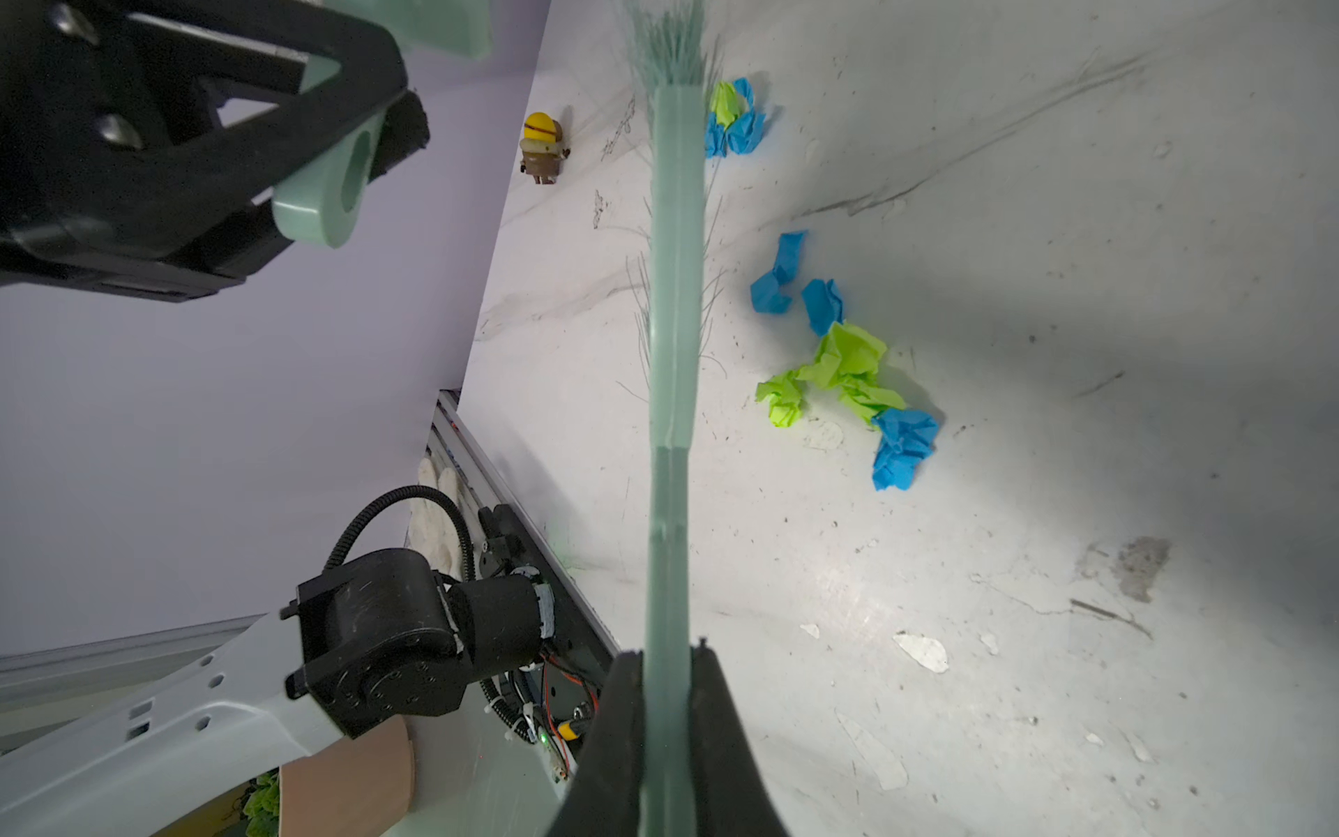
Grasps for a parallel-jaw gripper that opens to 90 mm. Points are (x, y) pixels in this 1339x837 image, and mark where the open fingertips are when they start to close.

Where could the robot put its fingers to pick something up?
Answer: [[740, 313], [802, 271]]

